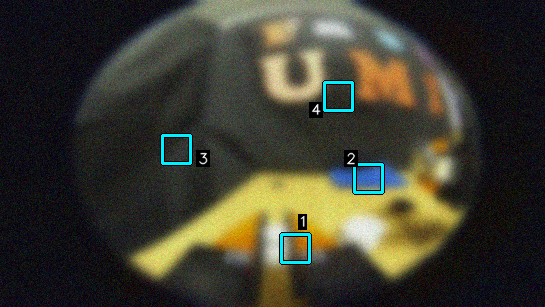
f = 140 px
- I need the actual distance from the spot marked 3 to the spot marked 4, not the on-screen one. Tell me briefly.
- ~74 cm
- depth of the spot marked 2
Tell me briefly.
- Roughly 46 cm from the viewpoint.
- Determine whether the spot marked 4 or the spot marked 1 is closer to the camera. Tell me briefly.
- The spot marked 1 is in front.
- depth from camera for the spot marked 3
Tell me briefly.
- It's about 45 cm away.
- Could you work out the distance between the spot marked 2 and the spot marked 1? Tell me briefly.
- I get 54 cm.
